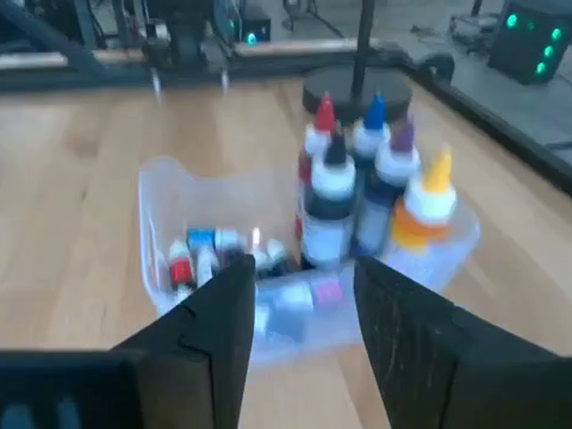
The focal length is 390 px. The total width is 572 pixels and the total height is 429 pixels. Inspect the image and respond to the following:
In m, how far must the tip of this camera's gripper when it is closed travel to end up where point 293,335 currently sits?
0.163

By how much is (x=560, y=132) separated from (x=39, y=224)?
305.0cm

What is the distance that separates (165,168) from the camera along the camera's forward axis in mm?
278

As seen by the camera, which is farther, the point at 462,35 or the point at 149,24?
the point at 462,35

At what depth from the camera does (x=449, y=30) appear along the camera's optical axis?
13.386 feet

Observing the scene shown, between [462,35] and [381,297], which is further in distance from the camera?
[462,35]

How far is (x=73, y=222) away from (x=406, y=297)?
346 millimetres

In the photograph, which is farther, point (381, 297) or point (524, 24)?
point (524, 24)

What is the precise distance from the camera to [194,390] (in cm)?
4.4

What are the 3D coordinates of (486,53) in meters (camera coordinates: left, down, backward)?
(-1.883, -1.517, -3.667)

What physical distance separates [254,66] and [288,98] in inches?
4.00

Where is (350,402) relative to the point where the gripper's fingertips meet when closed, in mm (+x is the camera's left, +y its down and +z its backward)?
(-32, 92, -118)

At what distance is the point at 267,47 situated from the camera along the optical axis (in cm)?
72.5

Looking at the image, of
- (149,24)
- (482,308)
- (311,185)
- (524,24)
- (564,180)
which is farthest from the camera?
(524,24)

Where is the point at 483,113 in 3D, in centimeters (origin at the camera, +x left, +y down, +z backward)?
(-25.8, -13.2, -51.2)

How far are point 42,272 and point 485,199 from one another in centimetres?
40.9

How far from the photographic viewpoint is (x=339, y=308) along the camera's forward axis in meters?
0.280

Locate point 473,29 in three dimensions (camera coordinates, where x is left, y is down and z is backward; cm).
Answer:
(-191.7, -189.6, -398.9)

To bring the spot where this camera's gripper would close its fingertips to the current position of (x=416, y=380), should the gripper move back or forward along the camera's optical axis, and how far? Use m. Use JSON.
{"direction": "back", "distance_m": 0.035}

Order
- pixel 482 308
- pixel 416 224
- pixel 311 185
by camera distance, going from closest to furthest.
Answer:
pixel 416 224
pixel 311 185
pixel 482 308

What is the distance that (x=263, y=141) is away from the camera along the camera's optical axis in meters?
0.477

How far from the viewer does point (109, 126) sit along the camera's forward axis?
1.645 feet

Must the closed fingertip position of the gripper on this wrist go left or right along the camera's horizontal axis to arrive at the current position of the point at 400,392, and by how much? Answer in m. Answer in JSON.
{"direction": "right", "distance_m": 0.017}

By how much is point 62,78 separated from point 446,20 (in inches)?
179.03

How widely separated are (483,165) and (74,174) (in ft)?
1.497

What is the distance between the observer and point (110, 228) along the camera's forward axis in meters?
0.340

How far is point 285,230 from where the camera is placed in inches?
13.60
